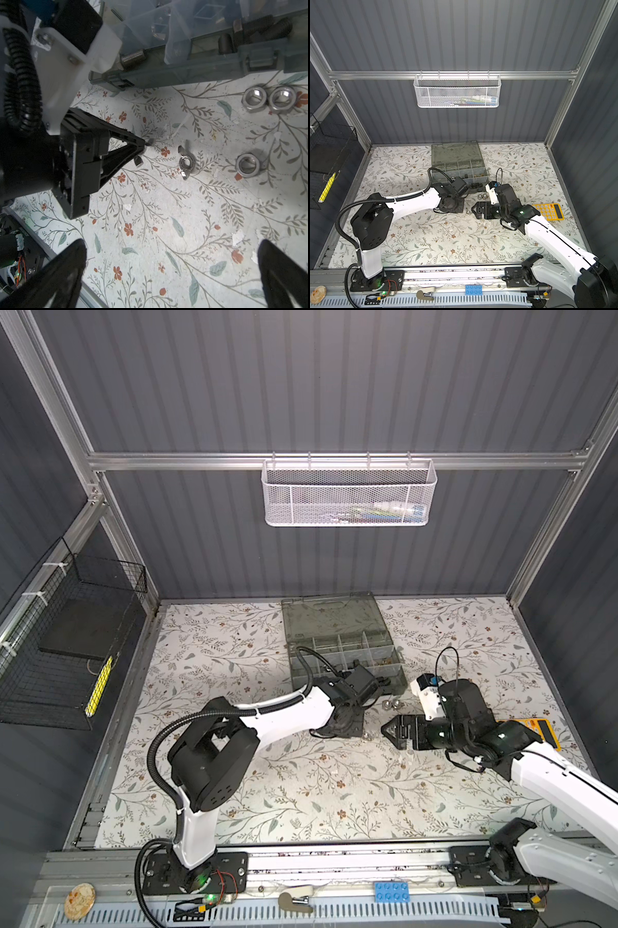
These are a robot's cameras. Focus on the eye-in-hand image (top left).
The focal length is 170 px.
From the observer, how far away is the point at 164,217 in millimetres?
234

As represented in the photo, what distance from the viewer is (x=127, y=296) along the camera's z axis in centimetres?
25.6

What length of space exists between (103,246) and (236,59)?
309 mm

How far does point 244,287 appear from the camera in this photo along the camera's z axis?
6.75 inches

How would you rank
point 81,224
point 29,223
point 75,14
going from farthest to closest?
point 29,223 > point 81,224 > point 75,14

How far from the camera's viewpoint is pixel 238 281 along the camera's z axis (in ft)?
0.57

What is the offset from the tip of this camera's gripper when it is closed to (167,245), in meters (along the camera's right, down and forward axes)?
(0.010, 0.063, 0.132)

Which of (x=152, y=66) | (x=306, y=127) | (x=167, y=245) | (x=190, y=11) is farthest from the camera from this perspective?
(x=152, y=66)

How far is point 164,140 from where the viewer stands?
24.7 cm

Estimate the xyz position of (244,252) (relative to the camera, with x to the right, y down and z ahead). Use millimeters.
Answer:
(96, 97, 175)

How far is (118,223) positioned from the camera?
280mm

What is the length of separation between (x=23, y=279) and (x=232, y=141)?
0.51 meters

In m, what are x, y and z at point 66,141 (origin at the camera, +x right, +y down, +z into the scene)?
(-0.063, -0.009, 0.134)

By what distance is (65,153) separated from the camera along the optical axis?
137mm

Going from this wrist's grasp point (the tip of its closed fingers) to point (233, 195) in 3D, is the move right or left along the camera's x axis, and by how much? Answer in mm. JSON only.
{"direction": "right", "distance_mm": 80}

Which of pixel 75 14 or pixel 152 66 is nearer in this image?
pixel 75 14

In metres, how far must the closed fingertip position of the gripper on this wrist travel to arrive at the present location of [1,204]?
0.12

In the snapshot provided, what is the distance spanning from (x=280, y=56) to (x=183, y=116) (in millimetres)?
122

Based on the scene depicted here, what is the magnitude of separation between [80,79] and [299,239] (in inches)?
9.08

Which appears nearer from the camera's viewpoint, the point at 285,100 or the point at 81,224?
the point at 285,100

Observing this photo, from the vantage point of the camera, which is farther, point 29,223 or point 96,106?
point 29,223

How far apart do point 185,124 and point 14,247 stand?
45.6 cm

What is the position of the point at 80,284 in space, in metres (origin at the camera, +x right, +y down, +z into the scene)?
(-0.035, 0.059, 0.090)

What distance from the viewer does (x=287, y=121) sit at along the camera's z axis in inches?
6.42

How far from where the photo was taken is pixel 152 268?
0.24 m

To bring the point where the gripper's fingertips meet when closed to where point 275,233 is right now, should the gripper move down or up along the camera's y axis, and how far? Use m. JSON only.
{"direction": "down", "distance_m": 0.026}

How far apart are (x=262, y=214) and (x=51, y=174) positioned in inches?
7.77
